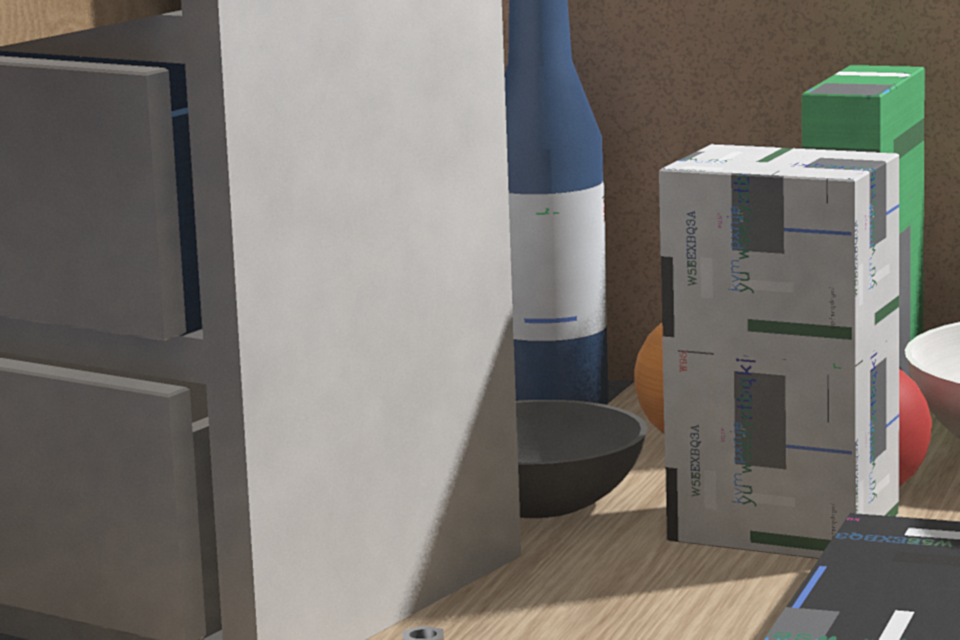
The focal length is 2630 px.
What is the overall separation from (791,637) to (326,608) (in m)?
0.181

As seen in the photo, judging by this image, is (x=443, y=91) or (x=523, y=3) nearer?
(x=443, y=91)

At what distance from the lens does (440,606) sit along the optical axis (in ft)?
3.525

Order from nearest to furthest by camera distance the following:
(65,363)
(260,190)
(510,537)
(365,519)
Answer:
(260,190)
(365,519)
(510,537)
(65,363)

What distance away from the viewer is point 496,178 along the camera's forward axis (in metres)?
1.082

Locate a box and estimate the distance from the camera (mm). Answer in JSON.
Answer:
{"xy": [779, 344], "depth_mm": 1097}

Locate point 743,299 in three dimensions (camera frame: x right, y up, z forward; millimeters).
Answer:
(110, 9, 1099)

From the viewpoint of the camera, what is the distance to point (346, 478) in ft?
3.339

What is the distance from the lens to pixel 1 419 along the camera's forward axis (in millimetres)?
1017

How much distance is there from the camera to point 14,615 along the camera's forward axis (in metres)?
1.056

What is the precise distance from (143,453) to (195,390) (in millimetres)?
226

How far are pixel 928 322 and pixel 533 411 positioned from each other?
24.4 centimetres

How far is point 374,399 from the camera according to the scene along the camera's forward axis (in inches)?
40.46

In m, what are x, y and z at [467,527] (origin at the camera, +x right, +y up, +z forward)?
(-0.005, -0.086, 1.092)

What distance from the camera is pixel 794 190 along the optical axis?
3.535ft

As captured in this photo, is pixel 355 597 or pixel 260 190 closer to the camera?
pixel 260 190

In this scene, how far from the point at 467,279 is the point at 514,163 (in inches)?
9.56

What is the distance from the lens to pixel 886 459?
113.3 centimetres
